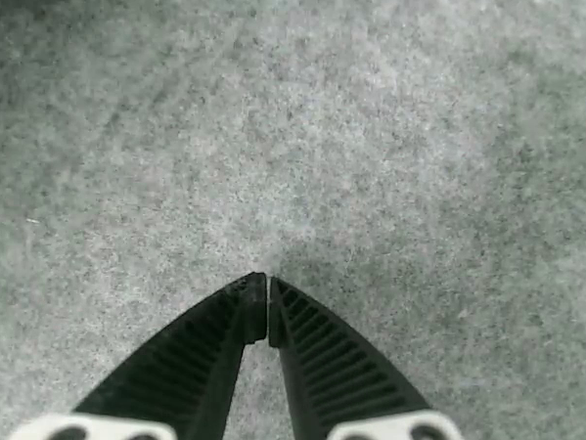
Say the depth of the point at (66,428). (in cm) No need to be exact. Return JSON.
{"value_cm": 7}

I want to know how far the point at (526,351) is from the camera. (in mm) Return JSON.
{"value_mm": 133}

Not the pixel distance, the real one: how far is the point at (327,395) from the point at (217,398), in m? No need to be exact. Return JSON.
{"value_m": 0.02}

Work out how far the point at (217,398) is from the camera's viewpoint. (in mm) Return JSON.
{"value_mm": 88}

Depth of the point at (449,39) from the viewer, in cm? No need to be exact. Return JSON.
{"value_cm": 14}

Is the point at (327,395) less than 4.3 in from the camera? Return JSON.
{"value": true}

